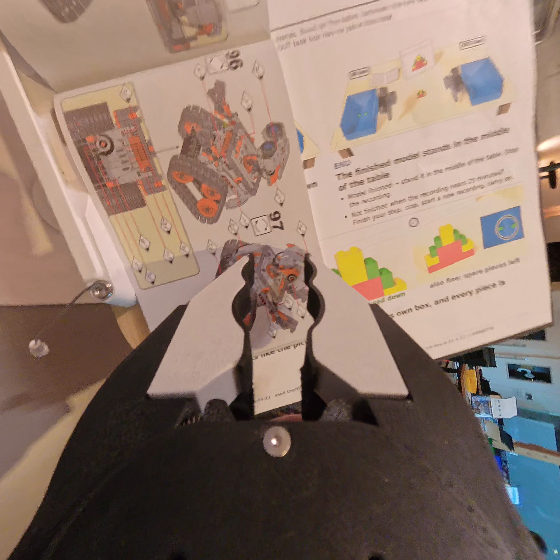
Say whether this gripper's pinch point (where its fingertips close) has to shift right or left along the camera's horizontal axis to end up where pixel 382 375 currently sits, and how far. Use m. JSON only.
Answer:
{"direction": "right", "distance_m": 0.029}

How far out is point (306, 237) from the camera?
0.154 meters

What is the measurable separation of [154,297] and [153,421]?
10.9 cm

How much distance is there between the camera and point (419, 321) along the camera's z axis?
172 mm

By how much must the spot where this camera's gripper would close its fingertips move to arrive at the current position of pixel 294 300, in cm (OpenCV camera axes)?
(0.9, 2.9, 0.8)

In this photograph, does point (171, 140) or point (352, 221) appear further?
point (352, 221)

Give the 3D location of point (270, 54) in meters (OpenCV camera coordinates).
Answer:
(-0.005, -0.127, 0.132)

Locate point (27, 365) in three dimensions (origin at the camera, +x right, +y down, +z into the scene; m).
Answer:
(-0.246, 0.083, 0.229)

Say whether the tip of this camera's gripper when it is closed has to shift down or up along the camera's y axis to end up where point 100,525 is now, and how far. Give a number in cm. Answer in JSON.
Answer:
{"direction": "down", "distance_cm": 5.5}

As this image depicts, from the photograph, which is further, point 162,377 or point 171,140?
point 171,140

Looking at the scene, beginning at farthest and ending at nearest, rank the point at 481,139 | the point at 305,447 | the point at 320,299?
1. the point at 481,139
2. the point at 320,299
3. the point at 305,447

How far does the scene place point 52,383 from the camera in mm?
241

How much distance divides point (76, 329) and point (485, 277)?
0.388m

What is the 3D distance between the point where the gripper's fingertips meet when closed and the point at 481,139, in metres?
0.154

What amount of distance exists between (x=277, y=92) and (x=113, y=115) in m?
0.091

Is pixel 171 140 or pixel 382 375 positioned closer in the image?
pixel 382 375

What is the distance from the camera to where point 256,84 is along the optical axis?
0.132m

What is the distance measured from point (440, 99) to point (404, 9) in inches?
2.15

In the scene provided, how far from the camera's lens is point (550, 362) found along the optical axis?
195.54 inches

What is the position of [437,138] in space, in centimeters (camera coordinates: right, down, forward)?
(10.3, -9.2, 15.3)

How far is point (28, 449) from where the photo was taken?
225 millimetres

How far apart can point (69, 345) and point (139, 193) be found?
22.2cm

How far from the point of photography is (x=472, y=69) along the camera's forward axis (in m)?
0.147

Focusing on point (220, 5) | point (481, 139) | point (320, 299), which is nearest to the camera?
point (320, 299)

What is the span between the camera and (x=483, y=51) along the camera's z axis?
0.146m

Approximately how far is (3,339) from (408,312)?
35.6 cm

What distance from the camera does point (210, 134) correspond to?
0.439 feet
